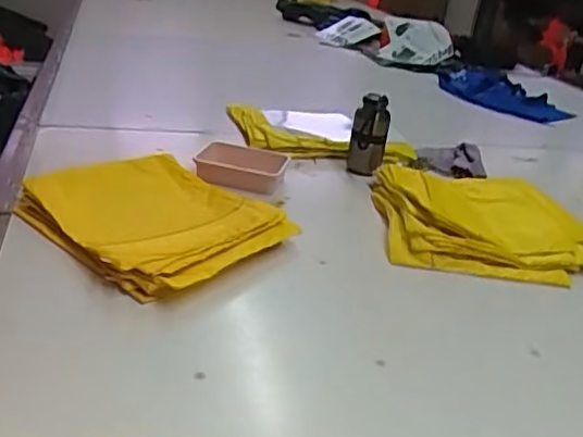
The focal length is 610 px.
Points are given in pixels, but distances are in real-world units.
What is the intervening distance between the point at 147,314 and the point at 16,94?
2190mm

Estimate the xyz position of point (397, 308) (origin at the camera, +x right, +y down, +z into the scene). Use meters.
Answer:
(0.150, 0.127, 0.861)

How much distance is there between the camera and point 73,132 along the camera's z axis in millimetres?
1347

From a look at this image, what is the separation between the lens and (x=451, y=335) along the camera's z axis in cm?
82.3

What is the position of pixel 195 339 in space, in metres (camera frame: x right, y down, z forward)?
(-0.115, 0.144, 0.724)

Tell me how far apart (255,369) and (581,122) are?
6.829ft

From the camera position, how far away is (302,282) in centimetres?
88.2

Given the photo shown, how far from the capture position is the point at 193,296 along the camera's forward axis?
0.798 metres

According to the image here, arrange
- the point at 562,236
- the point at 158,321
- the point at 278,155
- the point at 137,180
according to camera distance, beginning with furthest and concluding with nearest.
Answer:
the point at 278,155
the point at 562,236
the point at 137,180
the point at 158,321

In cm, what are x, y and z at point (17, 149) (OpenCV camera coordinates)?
(-54.0, -13.6, 120.2)

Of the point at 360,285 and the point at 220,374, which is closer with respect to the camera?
the point at 220,374

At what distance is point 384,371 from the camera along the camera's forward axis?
0.742 metres

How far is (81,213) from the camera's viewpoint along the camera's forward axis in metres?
0.921

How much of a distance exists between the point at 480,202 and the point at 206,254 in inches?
25.06

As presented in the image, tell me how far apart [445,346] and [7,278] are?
0.605m

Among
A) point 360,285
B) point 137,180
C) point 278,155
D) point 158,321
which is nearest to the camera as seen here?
point 158,321

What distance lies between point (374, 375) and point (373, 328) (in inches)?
3.13

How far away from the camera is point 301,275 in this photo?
905 millimetres

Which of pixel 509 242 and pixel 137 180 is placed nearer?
pixel 137 180

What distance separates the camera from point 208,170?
1152 mm

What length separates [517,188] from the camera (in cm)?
126.3

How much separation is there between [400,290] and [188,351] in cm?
35.2

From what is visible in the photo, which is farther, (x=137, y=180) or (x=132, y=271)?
(x=137, y=180)
